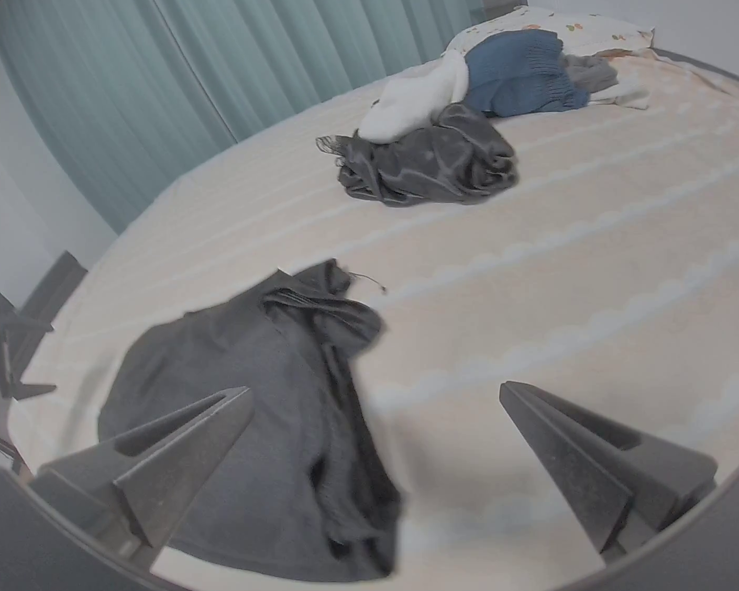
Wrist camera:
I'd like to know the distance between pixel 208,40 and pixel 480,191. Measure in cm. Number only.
172.1
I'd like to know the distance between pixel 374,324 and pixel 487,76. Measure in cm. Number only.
34.0
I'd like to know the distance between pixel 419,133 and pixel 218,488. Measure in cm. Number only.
35.5
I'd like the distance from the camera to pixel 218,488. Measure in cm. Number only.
14.6
